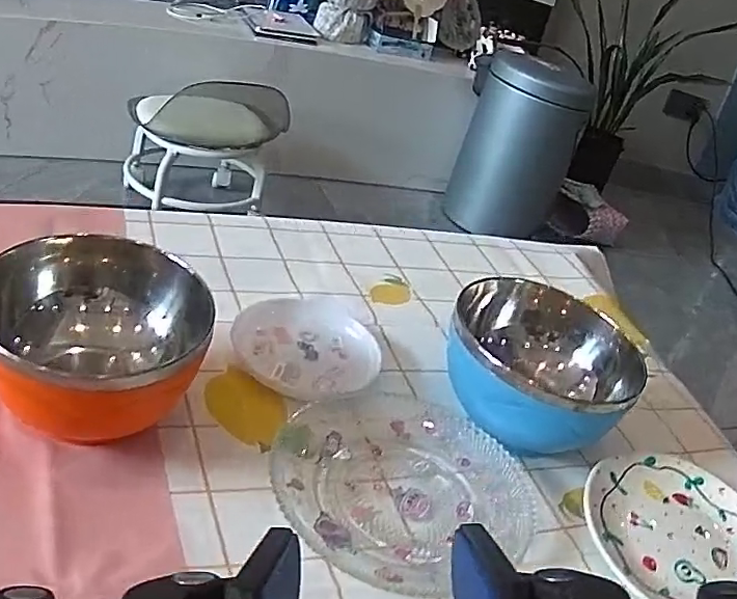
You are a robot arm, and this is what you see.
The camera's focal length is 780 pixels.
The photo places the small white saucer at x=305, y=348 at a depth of 486 mm.
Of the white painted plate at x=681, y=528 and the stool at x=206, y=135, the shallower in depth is the white painted plate.
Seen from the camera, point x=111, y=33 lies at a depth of 1389 mm.
